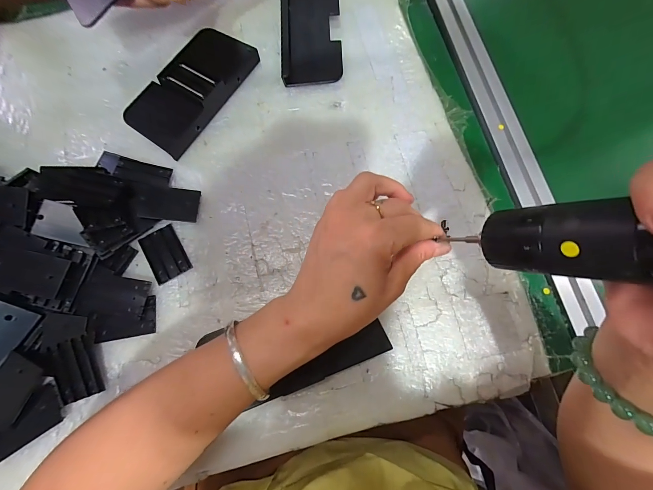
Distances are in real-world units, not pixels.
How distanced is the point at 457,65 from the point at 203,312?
43.0 cm

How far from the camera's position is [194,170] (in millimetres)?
329

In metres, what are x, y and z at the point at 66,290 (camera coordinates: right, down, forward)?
(-0.236, 0.042, 0.268)

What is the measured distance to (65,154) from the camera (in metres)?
0.323

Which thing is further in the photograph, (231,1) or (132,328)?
(231,1)

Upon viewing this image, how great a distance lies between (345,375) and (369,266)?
15.1 centimetres

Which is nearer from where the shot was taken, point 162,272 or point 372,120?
point 162,272

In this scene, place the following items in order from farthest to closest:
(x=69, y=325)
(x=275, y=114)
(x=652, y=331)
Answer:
(x=275, y=114) → (x=69, y=325) → (x=652, y=331)

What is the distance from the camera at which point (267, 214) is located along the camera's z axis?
0.314 m

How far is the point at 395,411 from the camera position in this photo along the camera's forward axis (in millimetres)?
268

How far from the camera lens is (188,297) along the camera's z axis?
0.291 m

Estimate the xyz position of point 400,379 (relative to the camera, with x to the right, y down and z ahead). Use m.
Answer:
(0.068, 0.125, 0.274)

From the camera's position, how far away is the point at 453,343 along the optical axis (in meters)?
0.284

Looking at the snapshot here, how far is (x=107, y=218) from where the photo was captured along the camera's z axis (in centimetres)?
28.3

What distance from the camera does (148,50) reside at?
376 mm

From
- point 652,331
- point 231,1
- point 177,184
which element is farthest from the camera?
point 231,1

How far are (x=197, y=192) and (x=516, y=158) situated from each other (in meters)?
0.369

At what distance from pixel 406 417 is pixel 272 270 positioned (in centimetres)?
18.6

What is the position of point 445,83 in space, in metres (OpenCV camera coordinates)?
(0.152, -0.206, 0.377)

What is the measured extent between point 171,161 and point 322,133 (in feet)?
0.567

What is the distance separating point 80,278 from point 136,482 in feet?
0.624

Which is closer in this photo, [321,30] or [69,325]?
[69,325]

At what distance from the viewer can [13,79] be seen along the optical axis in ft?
1.159
